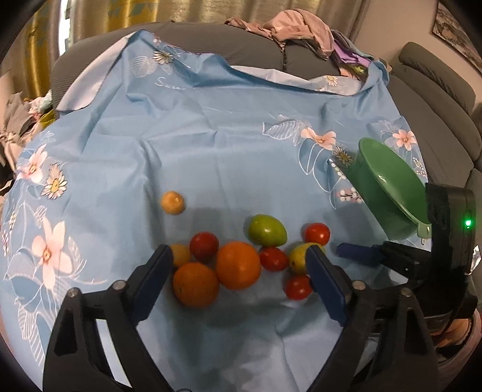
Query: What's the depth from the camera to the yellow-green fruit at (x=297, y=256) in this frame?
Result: 17.2 cm.
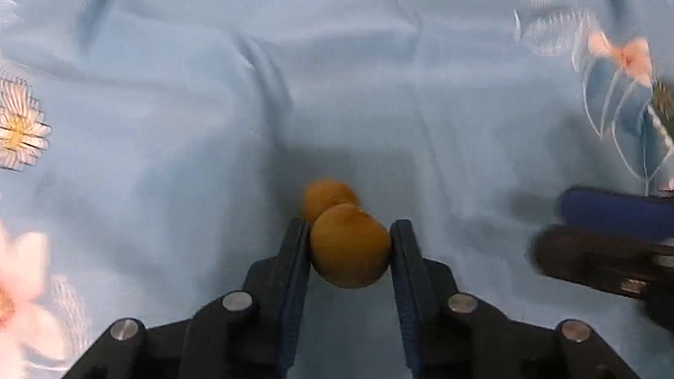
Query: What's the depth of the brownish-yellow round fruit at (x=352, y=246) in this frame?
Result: 10.6 cm.
